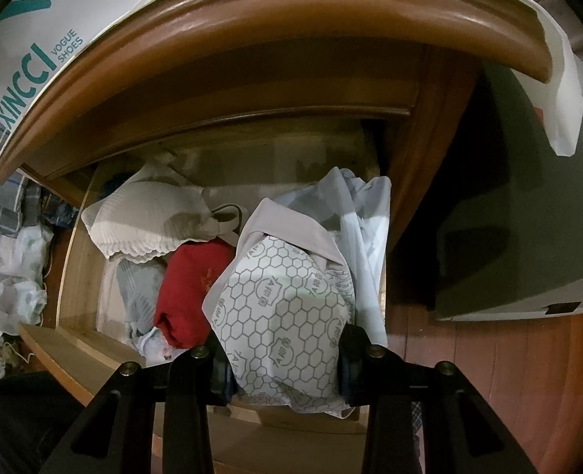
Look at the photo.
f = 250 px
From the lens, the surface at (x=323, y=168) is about 27.2 cm away.
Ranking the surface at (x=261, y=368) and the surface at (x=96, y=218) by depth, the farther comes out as the surface at (x=96, y=218).
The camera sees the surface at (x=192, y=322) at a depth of 18.1 cm.
